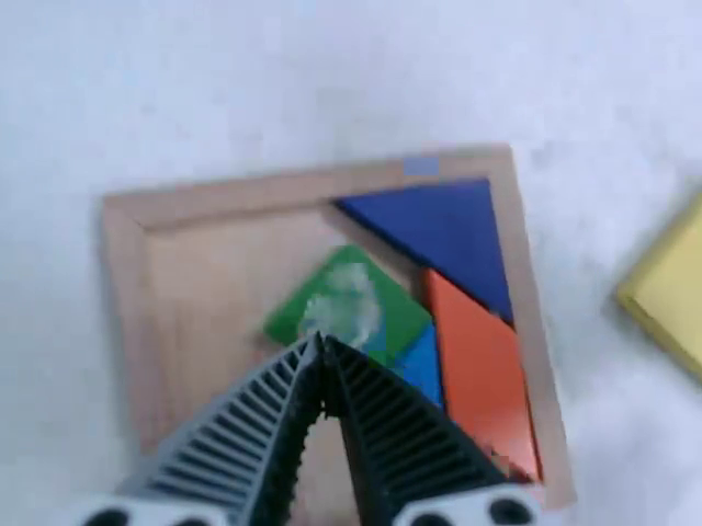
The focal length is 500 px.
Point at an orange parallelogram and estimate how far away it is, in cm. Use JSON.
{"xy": [477, 362], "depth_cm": 13.7}
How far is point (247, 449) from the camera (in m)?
0.090
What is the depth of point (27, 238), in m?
0.128
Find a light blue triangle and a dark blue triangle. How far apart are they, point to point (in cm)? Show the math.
Light blue triangle: at (417, 367), depth ≈ 13.4 cm
Dark blue triangle: at (439, 225), depth ≈ 13.7 cm
Gap across the image ≈ 3.9 cm
Depth gap = 13.7 − 13.4 = 0.3 cm
Straight-line distance = √(gap across the image² + depth gap²) = √(3.9² + 0.3²) = 3.9 cm
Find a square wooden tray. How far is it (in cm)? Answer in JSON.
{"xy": [121, 307], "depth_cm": 12.7}
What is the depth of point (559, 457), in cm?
14.4
